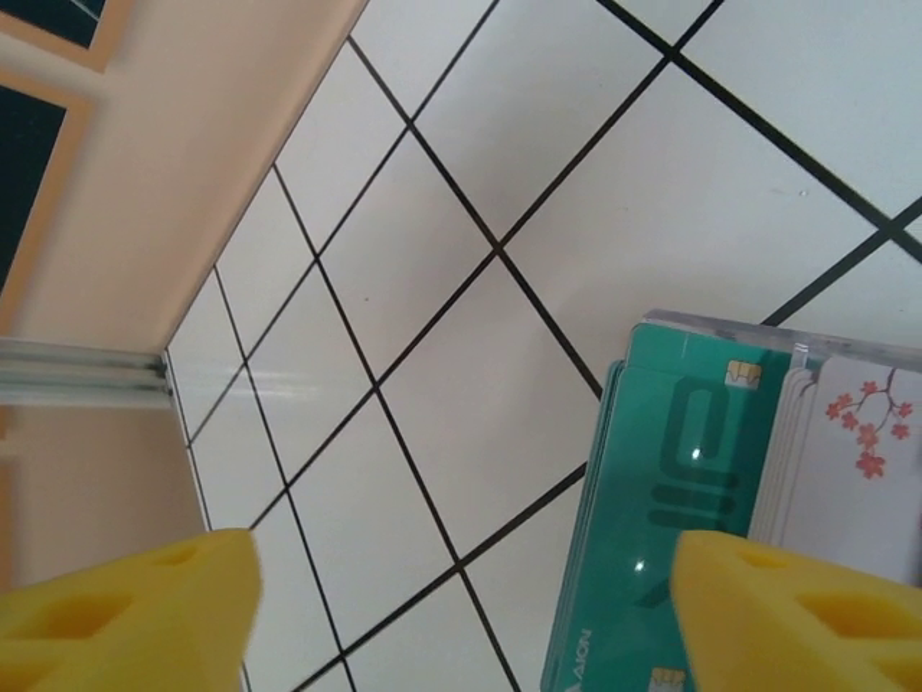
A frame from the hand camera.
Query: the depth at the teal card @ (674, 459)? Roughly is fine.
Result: 5 inches.
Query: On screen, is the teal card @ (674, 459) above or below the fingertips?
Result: Above.
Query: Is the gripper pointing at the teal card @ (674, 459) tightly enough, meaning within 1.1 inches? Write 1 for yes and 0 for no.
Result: 0
